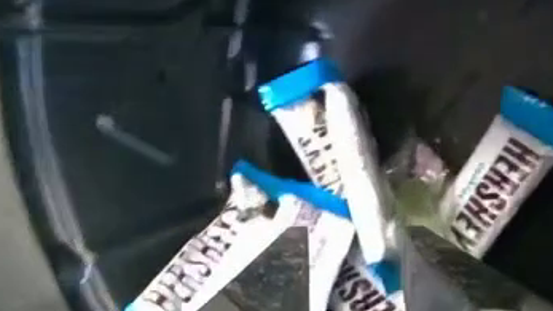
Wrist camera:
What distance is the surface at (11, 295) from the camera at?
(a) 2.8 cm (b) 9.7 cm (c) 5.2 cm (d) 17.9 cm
d
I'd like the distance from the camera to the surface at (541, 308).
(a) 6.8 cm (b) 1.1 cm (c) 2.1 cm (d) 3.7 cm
a
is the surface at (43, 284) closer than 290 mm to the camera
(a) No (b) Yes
b
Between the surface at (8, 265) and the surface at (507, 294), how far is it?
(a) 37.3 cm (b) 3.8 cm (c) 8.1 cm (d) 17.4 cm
d
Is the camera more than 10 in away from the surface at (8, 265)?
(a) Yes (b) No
b
